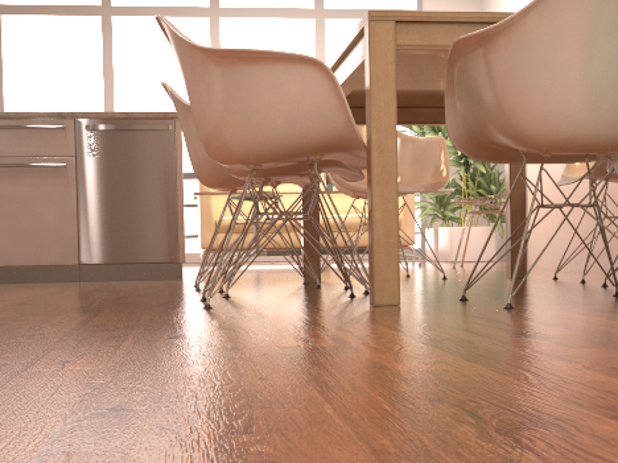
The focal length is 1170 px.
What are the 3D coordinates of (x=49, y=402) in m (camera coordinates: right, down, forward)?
(-0.29, 0.19, 1.32)

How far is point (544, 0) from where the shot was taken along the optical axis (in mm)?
2946

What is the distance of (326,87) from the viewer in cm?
329

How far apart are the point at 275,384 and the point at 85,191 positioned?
4959 millimetres

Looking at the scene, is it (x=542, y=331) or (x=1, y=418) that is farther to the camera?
(x=542, y=331)

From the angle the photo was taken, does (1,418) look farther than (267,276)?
No

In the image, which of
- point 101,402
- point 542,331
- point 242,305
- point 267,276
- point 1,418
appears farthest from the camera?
point 267,276

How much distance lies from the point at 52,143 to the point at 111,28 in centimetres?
534

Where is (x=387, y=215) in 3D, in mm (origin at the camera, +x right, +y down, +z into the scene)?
(218, -43, 3217)

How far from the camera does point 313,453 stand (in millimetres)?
957

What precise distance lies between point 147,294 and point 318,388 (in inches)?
119

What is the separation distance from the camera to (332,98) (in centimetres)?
330

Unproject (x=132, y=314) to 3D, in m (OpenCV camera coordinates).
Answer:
(-0.46, 0.22, 3.06)

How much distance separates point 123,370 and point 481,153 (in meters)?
1.99

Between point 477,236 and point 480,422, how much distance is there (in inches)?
357

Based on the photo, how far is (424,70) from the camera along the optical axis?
4.16 m

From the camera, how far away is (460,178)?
34.8 ft

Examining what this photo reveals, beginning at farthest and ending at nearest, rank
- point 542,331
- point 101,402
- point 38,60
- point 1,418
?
point 38,60
point 542,331
point 101,402
point 1,418

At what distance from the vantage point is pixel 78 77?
11.3m

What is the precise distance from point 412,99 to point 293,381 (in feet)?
11.9

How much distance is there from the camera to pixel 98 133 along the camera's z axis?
6.26 metres

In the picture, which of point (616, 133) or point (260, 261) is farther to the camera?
point (260, 261)

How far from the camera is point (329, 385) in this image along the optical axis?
55.7 inches
